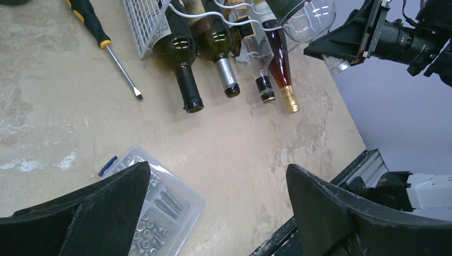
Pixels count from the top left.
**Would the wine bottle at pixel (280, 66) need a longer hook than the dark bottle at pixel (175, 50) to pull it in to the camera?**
yes

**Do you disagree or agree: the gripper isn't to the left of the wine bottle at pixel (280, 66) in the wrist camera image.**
disagree

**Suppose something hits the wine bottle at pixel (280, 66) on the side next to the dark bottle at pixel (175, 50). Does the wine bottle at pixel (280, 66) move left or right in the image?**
right

